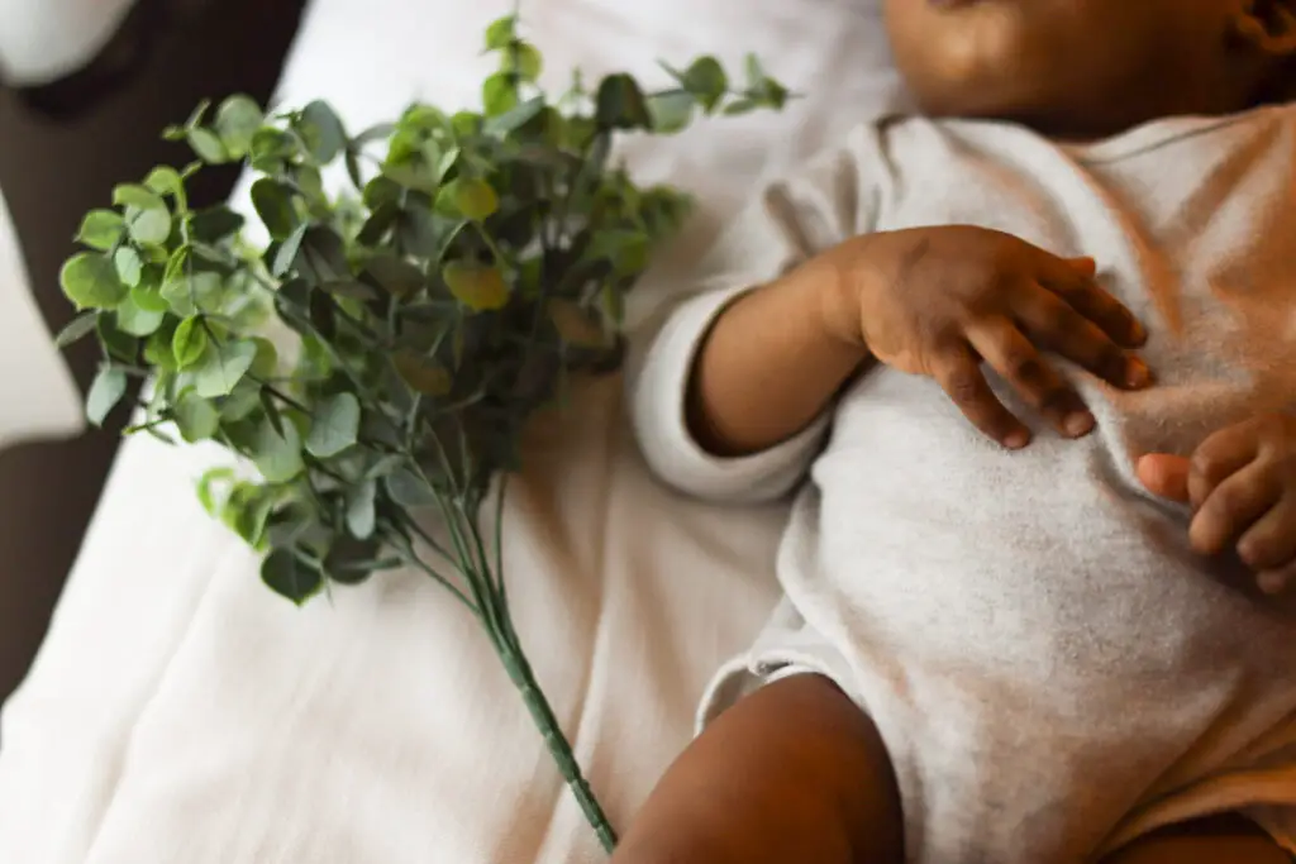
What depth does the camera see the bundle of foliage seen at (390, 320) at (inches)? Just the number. 18.4
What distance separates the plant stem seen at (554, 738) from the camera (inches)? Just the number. 18.3
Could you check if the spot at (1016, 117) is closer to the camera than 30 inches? yes
